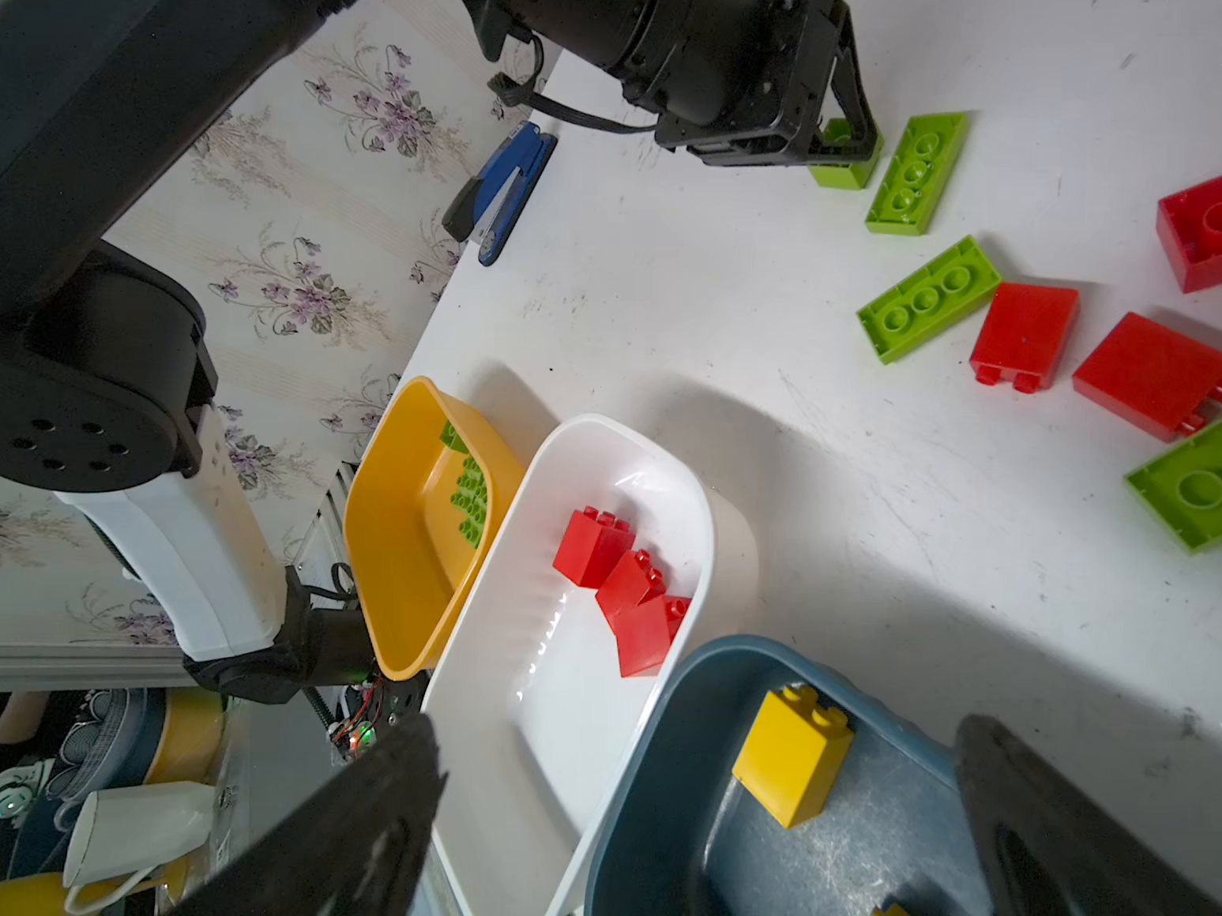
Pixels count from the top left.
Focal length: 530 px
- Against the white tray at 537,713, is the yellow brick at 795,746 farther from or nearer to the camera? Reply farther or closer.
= closer
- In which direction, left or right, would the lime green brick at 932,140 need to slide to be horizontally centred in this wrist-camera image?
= left
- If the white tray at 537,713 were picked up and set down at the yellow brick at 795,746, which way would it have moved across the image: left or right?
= right
